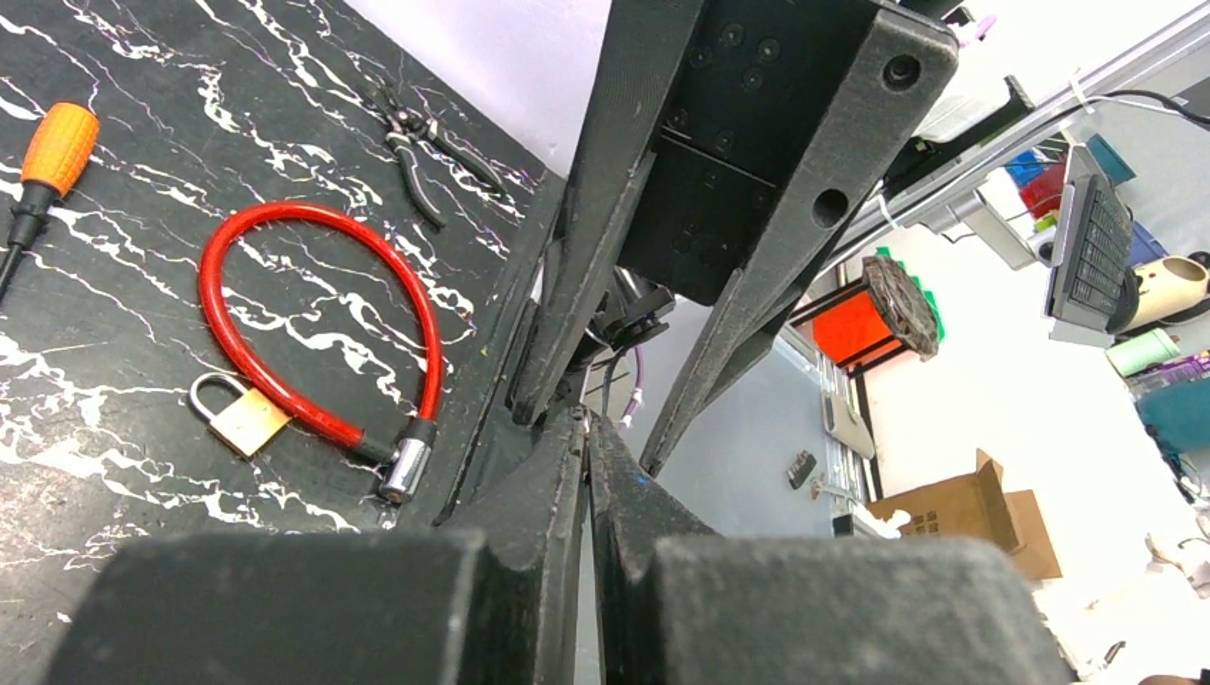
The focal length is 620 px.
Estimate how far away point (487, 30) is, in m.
0.674
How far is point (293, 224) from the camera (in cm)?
48.4
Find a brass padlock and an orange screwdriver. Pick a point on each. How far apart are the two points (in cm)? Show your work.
Brass padlock: pixel (250, 421), depth ≈ 38.7 cm
Orange screwdriver: pixel (64, 136), depth ≈ 37.7 cm
Gap in the image plane ≈ 20.9 cm
Depth gap = 38.7 − 37.7 = 1.0 cm
Straight-line distance = √(gap in the image plane² + depth gap²) = √(20.9² + 1.0²) = 20.9 cm
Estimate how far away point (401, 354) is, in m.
0.496
